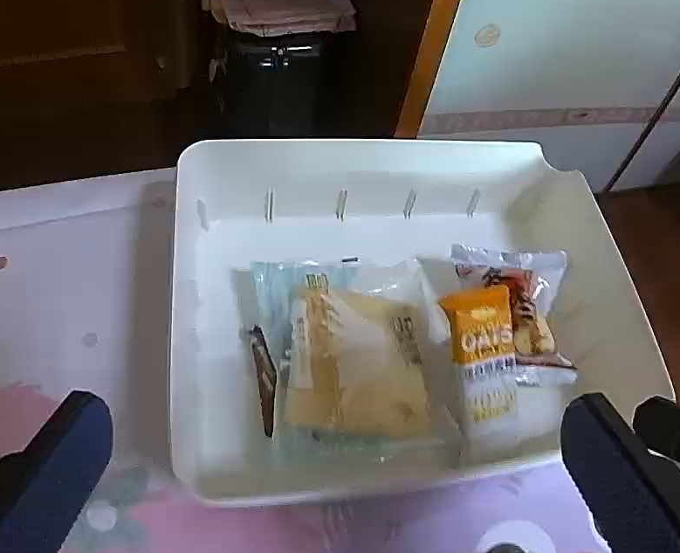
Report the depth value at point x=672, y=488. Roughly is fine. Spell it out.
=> seven centimetres
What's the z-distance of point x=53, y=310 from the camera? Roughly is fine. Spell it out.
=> thirty-seven centimetres
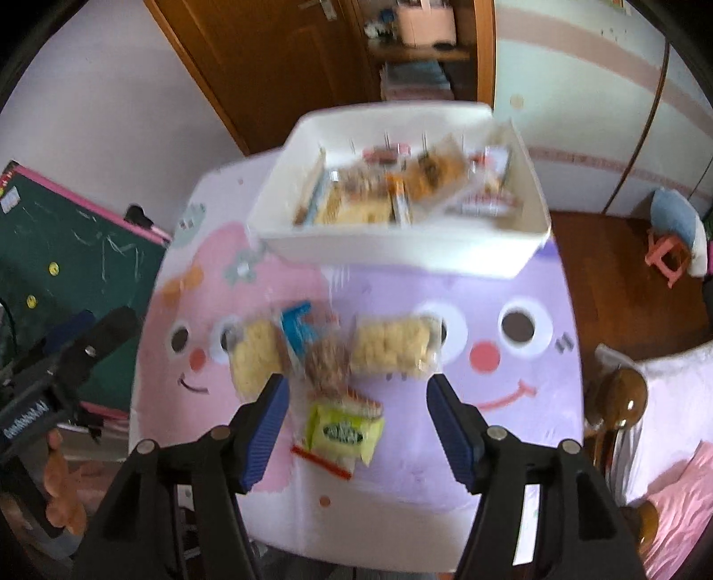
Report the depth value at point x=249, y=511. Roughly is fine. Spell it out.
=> twenty-four centimetres
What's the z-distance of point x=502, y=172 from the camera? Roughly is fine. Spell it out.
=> twenty-seven centimetres
